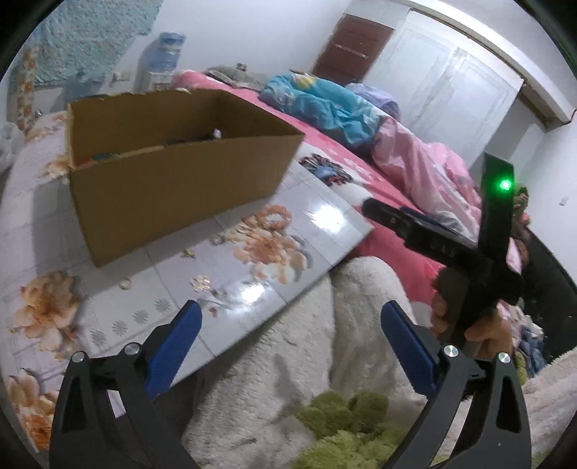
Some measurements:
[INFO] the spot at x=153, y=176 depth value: 153 mm.
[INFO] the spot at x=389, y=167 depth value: 654 mm.
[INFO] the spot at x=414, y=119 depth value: 1952 mm.
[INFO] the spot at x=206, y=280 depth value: 213 mm.
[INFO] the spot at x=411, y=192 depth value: 627 mm.
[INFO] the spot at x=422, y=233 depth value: 132 mm.
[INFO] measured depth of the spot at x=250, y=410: 165 mm.
